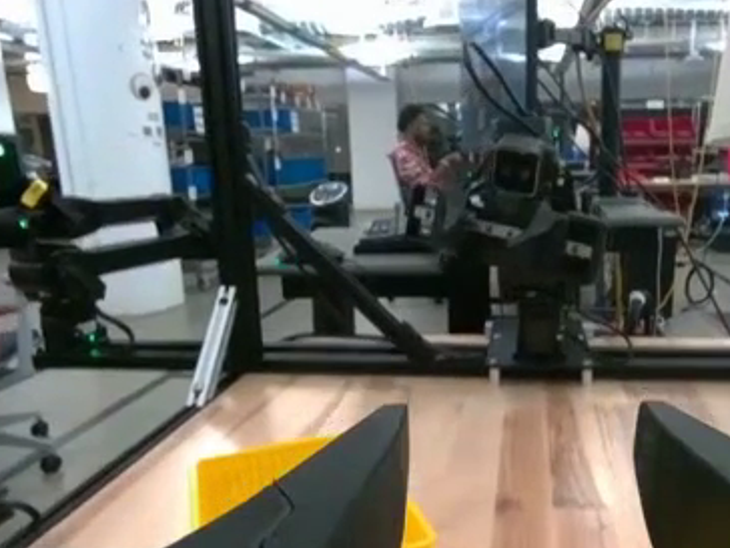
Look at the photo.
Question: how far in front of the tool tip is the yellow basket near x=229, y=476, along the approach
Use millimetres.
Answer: It's 267 millimetres.

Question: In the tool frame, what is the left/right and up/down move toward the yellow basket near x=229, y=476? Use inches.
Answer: It's 6.4 inches left and 7.5 inches down.

